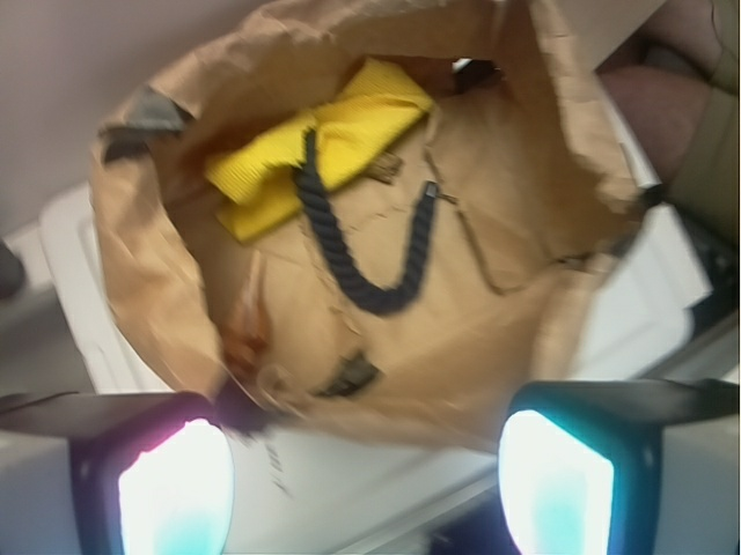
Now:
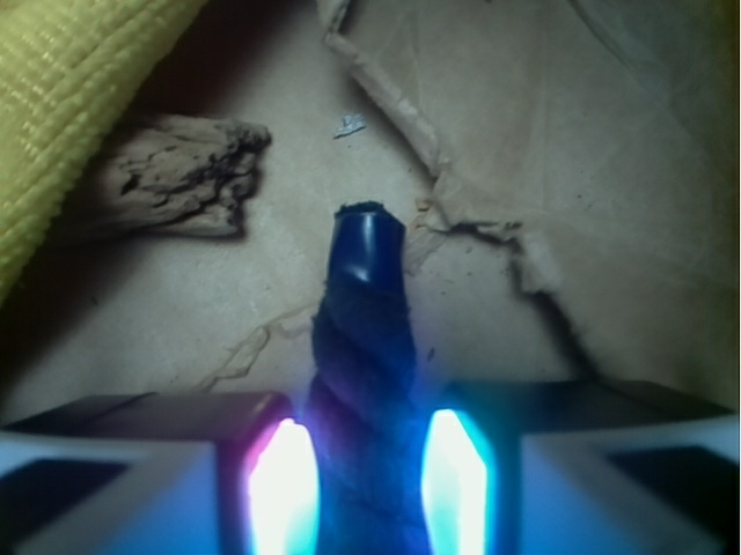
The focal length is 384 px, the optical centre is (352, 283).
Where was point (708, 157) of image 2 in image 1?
[521, 196]
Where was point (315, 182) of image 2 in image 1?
[413, 177]
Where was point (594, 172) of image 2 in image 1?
[484, 192]
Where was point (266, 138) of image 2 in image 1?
[404, 163]
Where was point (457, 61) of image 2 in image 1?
[456, 156]
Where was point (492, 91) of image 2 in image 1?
[462, 166]
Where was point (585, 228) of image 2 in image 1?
[476, 205]
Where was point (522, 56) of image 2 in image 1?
[474, 158]
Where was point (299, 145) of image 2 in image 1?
[411, 167]
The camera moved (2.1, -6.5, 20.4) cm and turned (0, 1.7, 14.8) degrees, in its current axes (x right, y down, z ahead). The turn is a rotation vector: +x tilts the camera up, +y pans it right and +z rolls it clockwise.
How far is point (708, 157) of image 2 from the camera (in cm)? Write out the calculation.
In image 1: (521, 196)
Lens distortion: too large to triangulate
Estimated depth: about 7.0 cm
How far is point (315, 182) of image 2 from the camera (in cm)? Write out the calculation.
In image 1: (413, 177)
Lens distortion: small
Without the rotation = (413, 177) rotated by (0, -1.7, -14.8) degrees = (373, 167)
Disparity in x = 373 - 315 = 58 px
Pixels from centre = 373 - 352 = 21 px
Depth = (focal length * move right - pixels from centre * move ahead) / disparity = (384 * 2.1 - 21 * 20.4) / 58 = (806.4 - 428.4) / 58 = 378 / 58 = 6.5 cm
